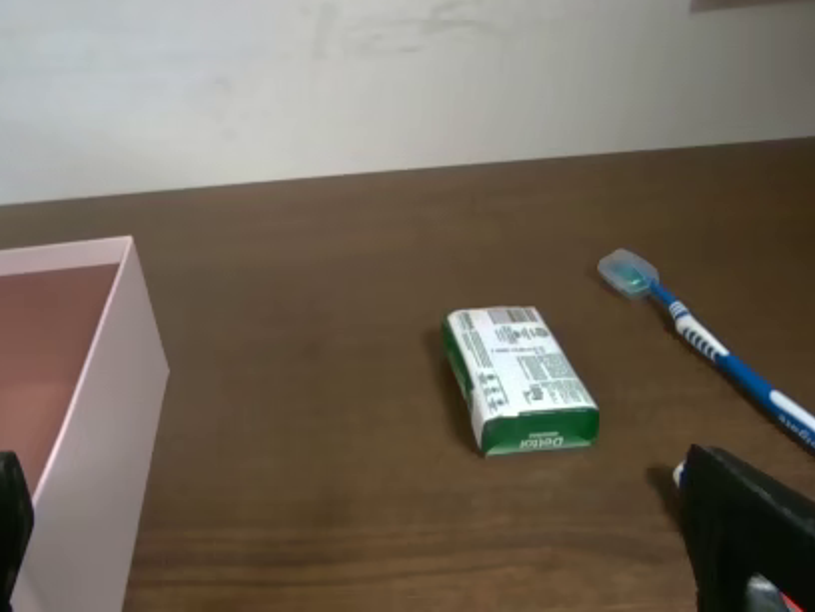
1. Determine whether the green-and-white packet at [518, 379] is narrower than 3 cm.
no
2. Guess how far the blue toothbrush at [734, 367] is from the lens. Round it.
34 cm
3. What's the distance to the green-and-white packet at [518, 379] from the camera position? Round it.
32 cm
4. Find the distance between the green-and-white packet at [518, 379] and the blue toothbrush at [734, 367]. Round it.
12 cm
